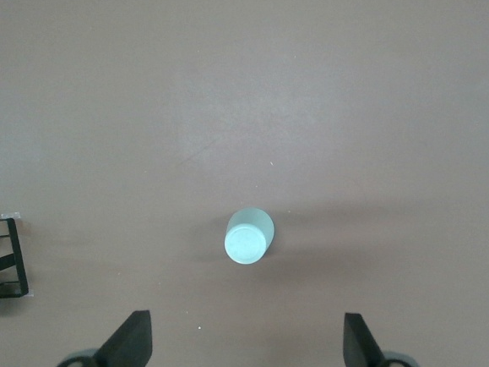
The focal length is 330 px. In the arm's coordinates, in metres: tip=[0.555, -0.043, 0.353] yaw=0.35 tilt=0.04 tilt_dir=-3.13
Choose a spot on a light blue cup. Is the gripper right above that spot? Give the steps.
Light blue cup: pixel (250, 227)
Where the gripper would land: (270, 216)
Gap right in the image ≈ -0.025 m
Gap up in the image ≈ -0.002 m
Image right, in the arm's axes = (cos(yaw), sin(yaw)) = (cos(0.35), sin(0.35)) = (0.939, 0.343)
Image up, in the arm's axes = (-sin(yaw), cos(yaw)) = (-0.343, 0.939)
Move = gap right * image right + gap up * image up = -0.025 * (0.939, 0.343) + (-0.002) * (-0.343, 0.939) = (-0.023, -0.010) m
New position = tip + move = (0.555, -0.043) + (-0.023, -0.010) = (0.532, -0.053) m
Distance to move = sqrt((-0.023)^2 + (-0.010)^2) = 0.025 m
Lined up (within 0.02 m)? 0.025 >= 0.02, so no
